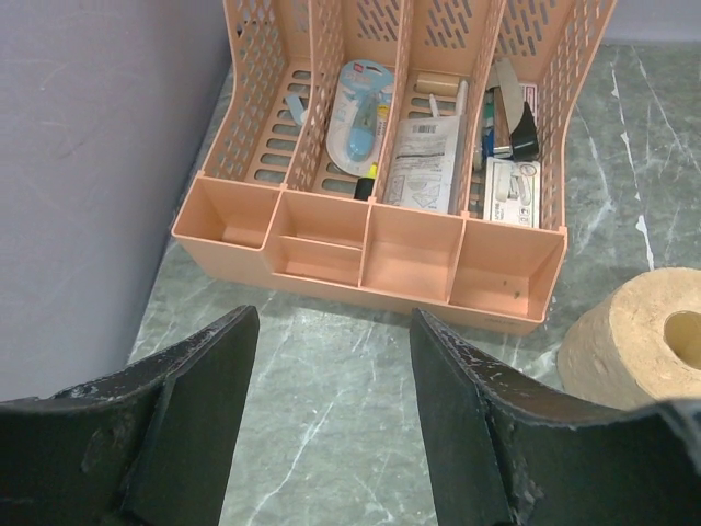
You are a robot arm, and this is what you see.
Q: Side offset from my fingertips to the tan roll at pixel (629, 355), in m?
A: right: 0.187 m
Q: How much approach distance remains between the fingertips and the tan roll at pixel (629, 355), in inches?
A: 2.3 in
